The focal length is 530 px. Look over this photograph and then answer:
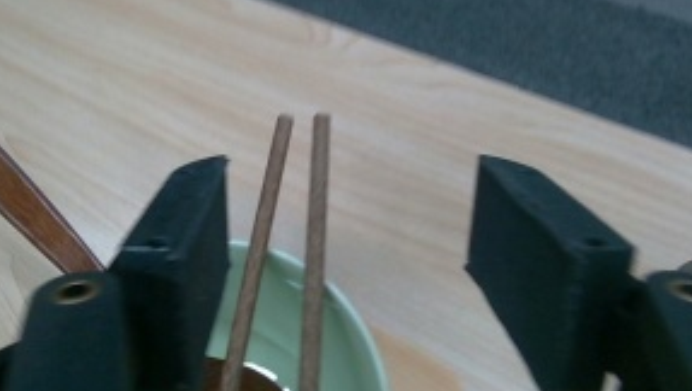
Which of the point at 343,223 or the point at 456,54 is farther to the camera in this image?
the point at 456,54

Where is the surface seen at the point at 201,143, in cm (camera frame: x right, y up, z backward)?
(-8.7, 3.1, -30.6)

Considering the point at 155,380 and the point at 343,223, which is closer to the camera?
the point at 155,380

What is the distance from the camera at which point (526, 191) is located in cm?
8.5

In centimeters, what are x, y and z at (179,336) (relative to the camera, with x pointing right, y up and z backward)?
(-2.3, -1.9, -7.1)

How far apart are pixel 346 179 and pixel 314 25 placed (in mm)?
131

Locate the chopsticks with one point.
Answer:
(314, 237)

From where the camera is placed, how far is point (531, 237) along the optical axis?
0.259 ft

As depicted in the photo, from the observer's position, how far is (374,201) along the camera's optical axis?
285mm

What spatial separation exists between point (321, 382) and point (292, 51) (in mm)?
219

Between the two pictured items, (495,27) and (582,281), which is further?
(495,27)

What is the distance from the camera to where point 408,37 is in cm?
119.2

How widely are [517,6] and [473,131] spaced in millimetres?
1068

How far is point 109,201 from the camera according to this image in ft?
0.940

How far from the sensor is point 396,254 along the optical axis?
269 millimetres

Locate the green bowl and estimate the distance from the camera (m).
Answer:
(358, 389), 0.186 m

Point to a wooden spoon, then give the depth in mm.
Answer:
(20, 203), 178 mm

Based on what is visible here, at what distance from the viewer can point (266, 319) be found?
0.219m

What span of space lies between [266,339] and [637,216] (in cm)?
19.8

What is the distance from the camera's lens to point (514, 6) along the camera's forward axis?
1239mm
